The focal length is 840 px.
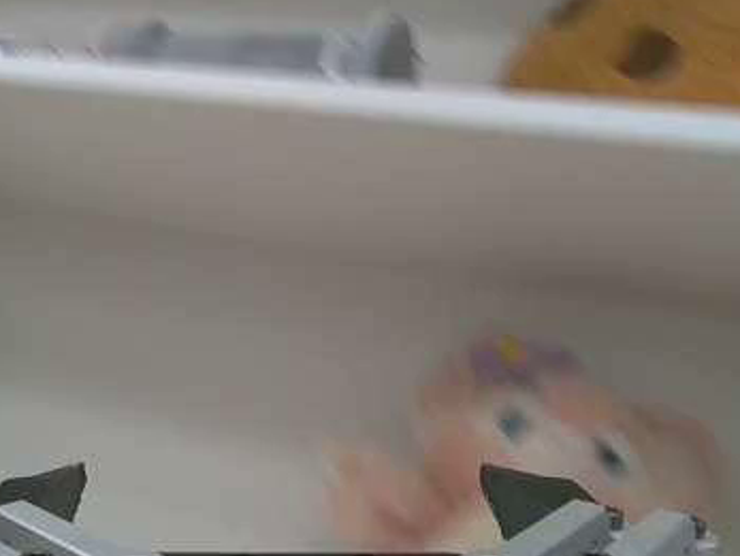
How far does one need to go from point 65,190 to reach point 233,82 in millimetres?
272

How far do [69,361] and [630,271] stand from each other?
43.7 cm

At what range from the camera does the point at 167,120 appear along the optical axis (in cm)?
48.7

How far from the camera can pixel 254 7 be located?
0.764 metres

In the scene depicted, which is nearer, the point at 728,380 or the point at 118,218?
the point at 728,380

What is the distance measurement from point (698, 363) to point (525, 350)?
0.410ft

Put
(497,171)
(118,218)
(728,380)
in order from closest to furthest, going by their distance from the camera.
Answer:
(497,171), (728,380), (118,218)

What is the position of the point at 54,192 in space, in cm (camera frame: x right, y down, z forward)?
(-26.2, -7.1, 66.7)

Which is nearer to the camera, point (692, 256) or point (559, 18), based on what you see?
point (692, 256)

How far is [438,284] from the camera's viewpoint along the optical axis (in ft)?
2.144

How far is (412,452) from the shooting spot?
56.0 centimetres

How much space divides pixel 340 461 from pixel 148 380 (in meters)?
0.220

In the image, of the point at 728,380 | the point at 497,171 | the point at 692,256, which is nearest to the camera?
the point at 497,171

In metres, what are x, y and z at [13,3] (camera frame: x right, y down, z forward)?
(-0.359, -0.280, 0.803)

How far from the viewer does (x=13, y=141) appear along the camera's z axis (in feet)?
1.870

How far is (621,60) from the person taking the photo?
56.9cm

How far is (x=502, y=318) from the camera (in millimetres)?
640

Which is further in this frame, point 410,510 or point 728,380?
point 728,380

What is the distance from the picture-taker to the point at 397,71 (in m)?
0.510

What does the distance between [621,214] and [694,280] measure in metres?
0.111

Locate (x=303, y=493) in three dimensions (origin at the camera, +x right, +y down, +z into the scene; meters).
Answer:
(-0.050, 0.161, 0.618)

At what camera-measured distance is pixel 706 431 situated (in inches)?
22.75

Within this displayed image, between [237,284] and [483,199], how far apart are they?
244 mm
